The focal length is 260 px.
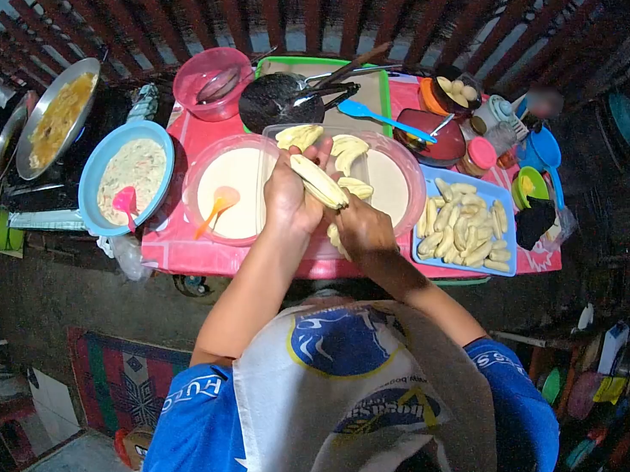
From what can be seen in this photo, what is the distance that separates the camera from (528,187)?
60.8cm

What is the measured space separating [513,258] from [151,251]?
912mm

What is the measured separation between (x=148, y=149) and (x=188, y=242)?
10.41 inches

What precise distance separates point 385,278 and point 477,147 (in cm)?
47.4

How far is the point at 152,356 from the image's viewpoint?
1.21 metres

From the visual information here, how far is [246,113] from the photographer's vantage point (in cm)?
59.3

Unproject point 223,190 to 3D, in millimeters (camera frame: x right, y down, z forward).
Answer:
(-196, -98, 536)

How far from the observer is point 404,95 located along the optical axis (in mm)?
653

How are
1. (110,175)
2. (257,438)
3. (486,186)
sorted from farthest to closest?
(486,186), (110,175), (257,438)

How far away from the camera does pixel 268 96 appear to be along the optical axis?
60.6 centimetres

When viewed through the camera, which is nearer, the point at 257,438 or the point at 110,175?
the point at 257,438

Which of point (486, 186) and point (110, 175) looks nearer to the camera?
point (110, 175)

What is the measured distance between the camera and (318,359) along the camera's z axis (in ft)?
0.72

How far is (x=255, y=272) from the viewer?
27.7cm

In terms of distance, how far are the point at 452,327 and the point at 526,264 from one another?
0.53 metres

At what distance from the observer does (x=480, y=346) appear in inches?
11.05

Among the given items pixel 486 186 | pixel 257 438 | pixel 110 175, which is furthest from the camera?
pixel 486 186

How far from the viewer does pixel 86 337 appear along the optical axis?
1153 millimetres

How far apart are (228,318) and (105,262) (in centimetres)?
149.0

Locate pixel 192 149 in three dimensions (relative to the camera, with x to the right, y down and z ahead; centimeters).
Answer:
(-31.7, -22.8, 60.8)

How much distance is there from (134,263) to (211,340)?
0.43 meters

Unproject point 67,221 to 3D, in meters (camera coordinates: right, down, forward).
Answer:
(-0.787, -0.043, 0.558)
